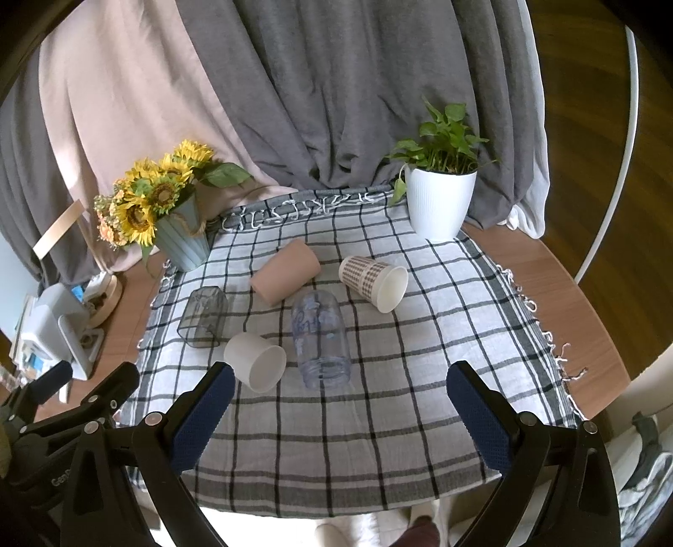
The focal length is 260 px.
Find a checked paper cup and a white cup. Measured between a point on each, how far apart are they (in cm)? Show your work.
Checked paper cup: pixel (379, 282), depth ≈ 35.8 cm
White cup: pixel (258, 361), depth ≈ 29.3 cm
Difference across the image ≈ 18.2 cm
Depth difference = 35.8 − 29.3 = 6.5 cm
Straight-line distance = √(difference across the image² + depth difference²) = √(18.2² + 6.5²) = 19.3 cm
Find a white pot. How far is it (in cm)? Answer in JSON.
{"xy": [438, 198], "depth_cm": 42.1}
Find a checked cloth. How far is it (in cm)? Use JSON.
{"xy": [382, 441], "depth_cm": 26.7}
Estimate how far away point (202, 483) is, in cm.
23.3
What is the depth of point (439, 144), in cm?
38.7
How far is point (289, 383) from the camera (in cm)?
33.3
